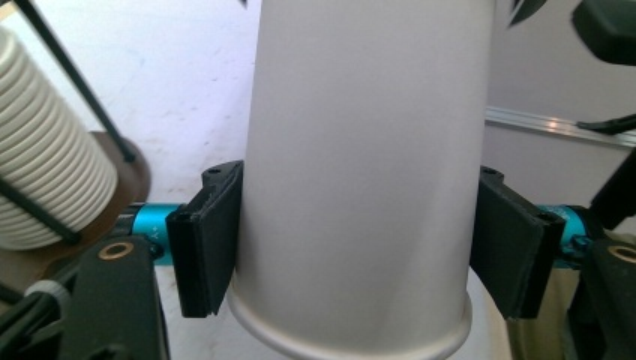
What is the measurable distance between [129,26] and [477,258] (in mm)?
423

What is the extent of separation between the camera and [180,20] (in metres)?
0.37

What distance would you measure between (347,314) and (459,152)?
4.5cm

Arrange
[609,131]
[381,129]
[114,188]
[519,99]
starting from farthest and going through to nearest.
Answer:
[519,99] → [609,131] → [114,188] → [381,129]

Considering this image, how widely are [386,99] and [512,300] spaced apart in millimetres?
57

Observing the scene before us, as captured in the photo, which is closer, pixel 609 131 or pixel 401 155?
pixel 401 155

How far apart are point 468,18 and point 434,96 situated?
0.059 ft

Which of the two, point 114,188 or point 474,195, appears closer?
point 474,195

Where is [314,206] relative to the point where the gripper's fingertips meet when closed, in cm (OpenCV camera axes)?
(-1.0, -0.2, -4.1)

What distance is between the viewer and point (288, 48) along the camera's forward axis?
0.07 metres

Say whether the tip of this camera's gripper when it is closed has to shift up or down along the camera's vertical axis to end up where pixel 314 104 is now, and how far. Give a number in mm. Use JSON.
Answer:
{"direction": "up", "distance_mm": 24}

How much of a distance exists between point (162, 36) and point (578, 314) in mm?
403

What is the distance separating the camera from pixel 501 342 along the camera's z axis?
168 mm

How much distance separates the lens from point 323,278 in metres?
0.07

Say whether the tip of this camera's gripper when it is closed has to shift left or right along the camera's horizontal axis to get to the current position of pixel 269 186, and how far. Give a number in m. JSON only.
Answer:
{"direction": "left", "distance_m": 0.021}

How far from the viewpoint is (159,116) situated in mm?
273

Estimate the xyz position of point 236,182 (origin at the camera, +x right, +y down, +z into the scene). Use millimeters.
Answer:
(-23, 1, 90)

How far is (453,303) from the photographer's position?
0.266ft

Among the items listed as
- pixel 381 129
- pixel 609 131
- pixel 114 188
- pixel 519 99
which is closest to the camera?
pixel 381 129

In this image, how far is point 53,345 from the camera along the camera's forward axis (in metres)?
0.06

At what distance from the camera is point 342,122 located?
0.225ft

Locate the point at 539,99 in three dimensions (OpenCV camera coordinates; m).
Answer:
(0.804, -0.292, 1.175)

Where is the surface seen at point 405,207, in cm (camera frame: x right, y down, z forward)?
(1.9, 0.6, 7.1)

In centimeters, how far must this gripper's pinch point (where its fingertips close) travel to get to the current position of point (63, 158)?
15.7

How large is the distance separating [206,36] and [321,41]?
333 millimetres

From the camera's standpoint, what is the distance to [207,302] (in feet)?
0.25

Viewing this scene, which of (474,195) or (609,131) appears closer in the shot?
(474,195)
